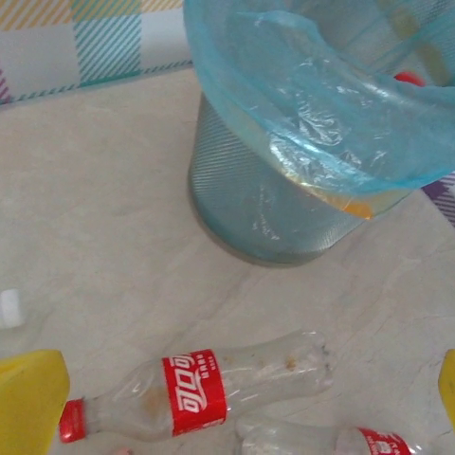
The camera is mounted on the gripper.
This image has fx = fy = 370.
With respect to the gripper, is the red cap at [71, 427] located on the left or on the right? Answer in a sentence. Relative to my fingers, the red cap at [71, 427] is on my left.
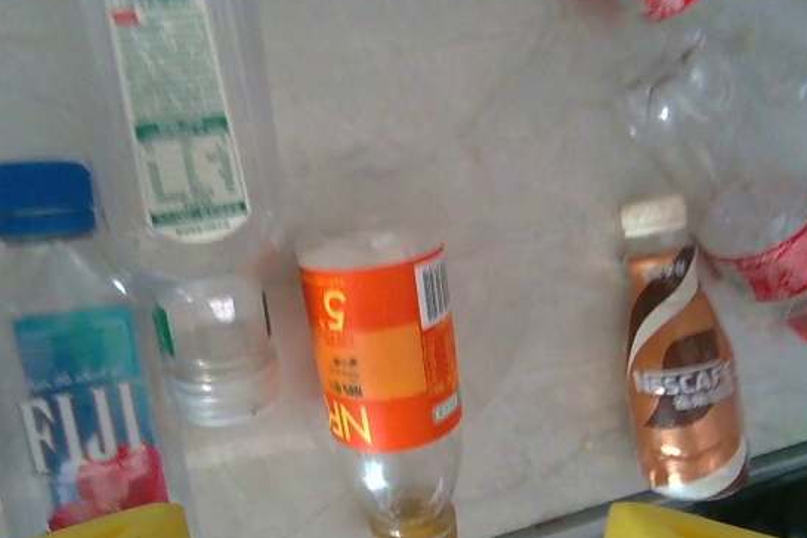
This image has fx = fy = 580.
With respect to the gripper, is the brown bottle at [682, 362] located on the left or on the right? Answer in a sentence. Relative to my fingers, the brown bottle at [682, 362] is on my right.
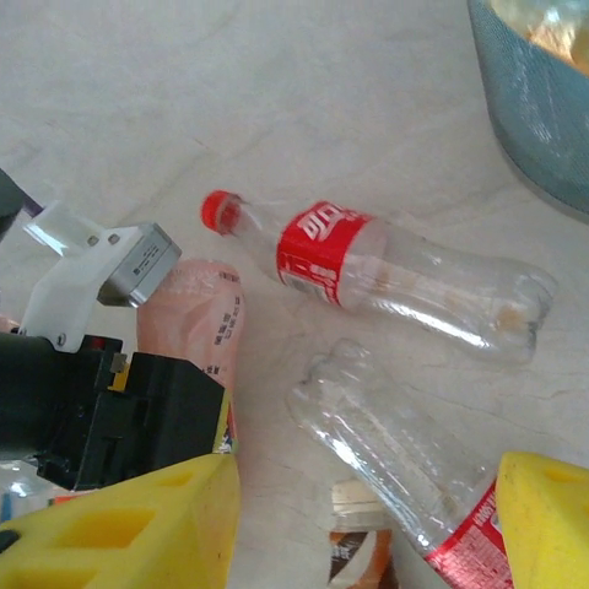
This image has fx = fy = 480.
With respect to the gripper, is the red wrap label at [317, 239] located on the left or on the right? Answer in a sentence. Relative to my fingers, the red wrap label at [317, 239] is on my left.
